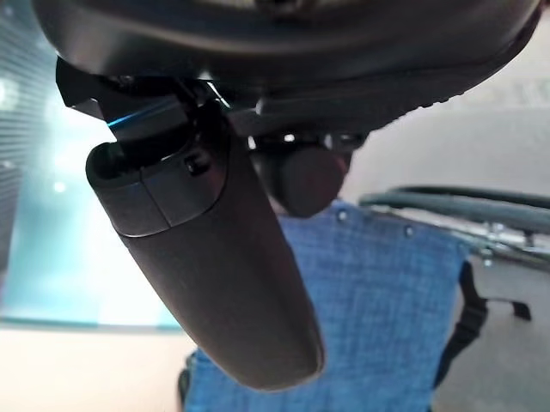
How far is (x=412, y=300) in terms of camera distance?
0.33 m

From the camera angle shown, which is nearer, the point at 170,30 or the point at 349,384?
the point at 170,30

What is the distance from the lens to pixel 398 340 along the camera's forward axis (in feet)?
1.06

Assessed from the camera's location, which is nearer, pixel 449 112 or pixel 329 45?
pixel 329 45

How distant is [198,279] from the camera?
0.06m

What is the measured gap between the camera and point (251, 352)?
6.5 cm

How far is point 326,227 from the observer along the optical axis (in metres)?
0.27

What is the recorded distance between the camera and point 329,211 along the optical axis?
0.890ft

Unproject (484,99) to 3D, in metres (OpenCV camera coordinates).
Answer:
(0.531, -0.289, 0.642)

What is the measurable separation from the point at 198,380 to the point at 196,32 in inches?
9.51

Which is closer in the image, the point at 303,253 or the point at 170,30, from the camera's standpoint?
the point at 170,30

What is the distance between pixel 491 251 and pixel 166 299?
1.679 ft

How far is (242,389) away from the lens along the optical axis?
230 millimetres

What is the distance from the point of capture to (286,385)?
7.0 cm

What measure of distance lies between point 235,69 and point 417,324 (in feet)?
1.28

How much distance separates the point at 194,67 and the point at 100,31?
13 mm

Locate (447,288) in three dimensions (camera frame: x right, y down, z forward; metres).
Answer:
(0.241, 0.103, 0.356)

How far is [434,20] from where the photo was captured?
39 mm

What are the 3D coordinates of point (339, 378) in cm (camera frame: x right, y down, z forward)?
(7.4, 18.2, 28.4)

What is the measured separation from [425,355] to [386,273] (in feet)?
0.46

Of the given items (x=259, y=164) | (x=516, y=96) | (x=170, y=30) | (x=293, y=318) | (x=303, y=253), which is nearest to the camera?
(x=170, y=30)

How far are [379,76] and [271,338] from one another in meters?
0.06

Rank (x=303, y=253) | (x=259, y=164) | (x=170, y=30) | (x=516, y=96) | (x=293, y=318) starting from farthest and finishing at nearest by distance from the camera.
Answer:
(x=516, y=96), (x=303, y=253), (x=259, y=164), (x=293, y=318), (x=170, y=30)
